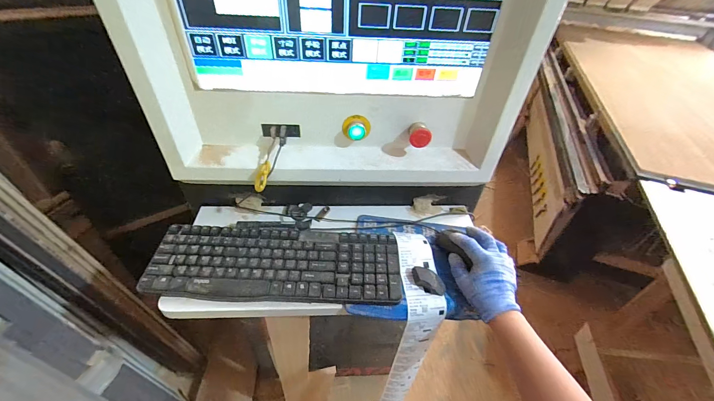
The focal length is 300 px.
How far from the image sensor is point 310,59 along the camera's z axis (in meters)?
0.429

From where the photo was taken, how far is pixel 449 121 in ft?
1.659

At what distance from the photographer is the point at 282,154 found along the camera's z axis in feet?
1.643

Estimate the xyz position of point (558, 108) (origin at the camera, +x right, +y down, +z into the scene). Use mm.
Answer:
(1355, -619, 2026)

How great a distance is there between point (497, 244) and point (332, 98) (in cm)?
36.2

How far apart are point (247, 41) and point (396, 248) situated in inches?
15.22

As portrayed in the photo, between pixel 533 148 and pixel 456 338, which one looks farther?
pixel 533 148

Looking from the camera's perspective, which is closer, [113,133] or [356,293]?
[356,293]

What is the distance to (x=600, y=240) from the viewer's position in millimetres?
1599

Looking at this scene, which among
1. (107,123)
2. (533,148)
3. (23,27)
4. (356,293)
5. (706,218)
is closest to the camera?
(356,293)

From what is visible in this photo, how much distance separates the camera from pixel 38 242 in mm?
794

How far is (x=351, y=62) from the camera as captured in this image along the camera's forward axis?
1.426 ft

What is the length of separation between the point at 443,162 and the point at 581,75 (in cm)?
225.7

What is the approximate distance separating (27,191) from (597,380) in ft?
7.357

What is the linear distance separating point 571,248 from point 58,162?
99.39 inches

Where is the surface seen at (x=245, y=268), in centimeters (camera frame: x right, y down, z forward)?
(-17.7, 10.8, 47.5)

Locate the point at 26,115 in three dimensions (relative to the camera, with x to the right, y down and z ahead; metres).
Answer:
(-1.143, -0.295, 1.042)

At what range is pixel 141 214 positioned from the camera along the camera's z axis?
4.769 feet

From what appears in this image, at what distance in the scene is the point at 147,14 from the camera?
1.205 feet

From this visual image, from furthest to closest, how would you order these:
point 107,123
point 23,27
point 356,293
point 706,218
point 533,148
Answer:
point 533,148, point 107,123, point 706,218, point 23,27, point 356,293

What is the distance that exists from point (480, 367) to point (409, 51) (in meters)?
1.601

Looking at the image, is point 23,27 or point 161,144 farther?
point 23,27

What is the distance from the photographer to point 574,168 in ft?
4.839
